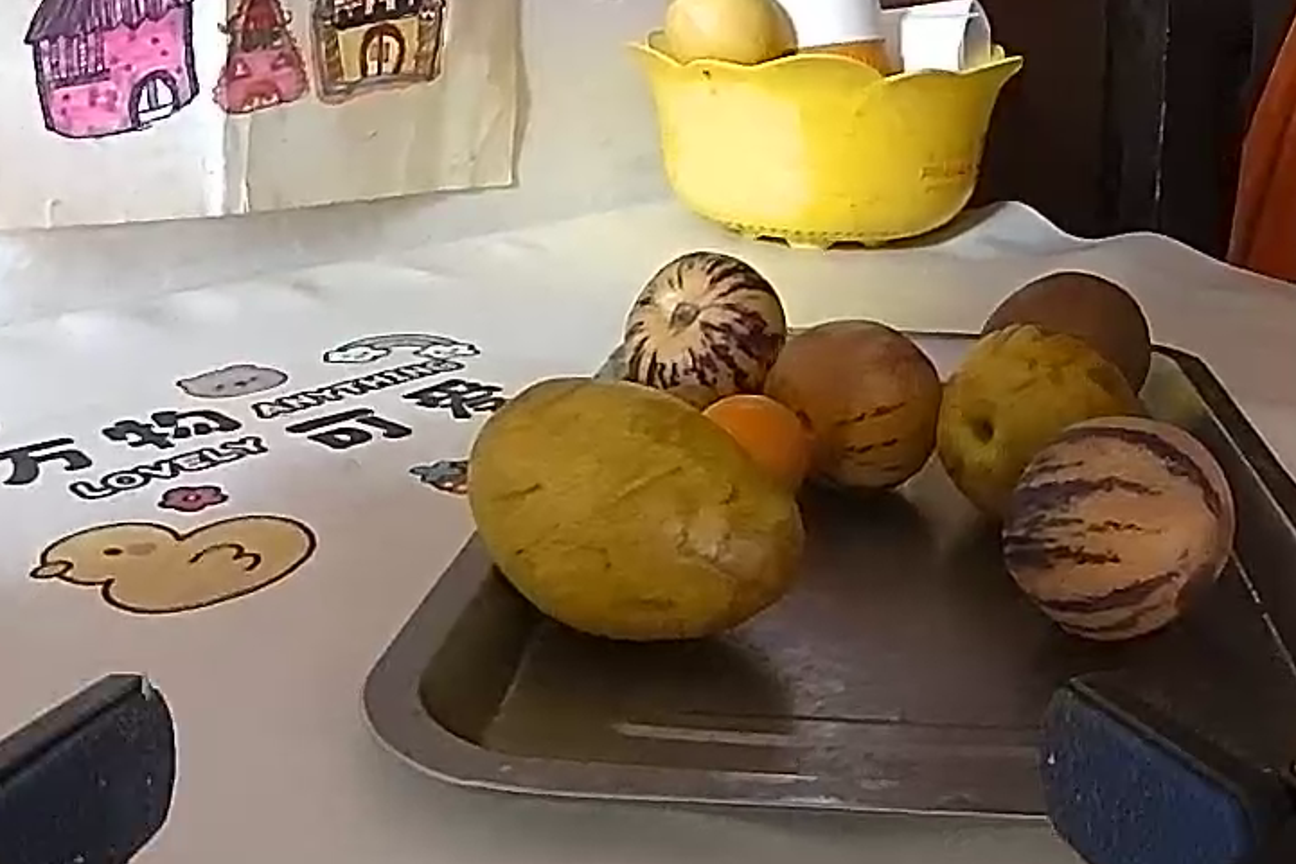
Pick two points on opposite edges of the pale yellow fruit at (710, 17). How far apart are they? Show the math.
Real size ≈ 6.0 cm
Edges: (664, 17), (788, 17)
Size in pixels = 788 - 664 = 124 px
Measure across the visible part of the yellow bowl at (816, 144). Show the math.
Real size ≈ 16.3 cm
Edges: (661, 142), (981, 152)
Size in pixels = sqrt((981 - 661)^2 + (152 - 142)^2) = 320 px
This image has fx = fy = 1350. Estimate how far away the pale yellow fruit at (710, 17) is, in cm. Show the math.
Depth = focal length * real size / size in pixels = 1350 * 6.0 / 124 = 65.3 cm
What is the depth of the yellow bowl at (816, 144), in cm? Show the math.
Depth = focal length * real size / size in pixels = 1350 * 16.3 / 320 = 68.8 cm
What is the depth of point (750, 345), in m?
0.406
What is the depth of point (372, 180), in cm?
63.8
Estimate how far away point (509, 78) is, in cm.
69.4
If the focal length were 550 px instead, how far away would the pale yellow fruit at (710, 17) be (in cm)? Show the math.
Depth = focal length * real size / size in pixels = 550 * 6.0 / 124 = 26.6 cm
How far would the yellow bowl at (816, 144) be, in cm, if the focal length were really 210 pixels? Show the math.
Depth = focal length * real size / size in pixels = 210 * 16.3 / 320 = 10.7 cm
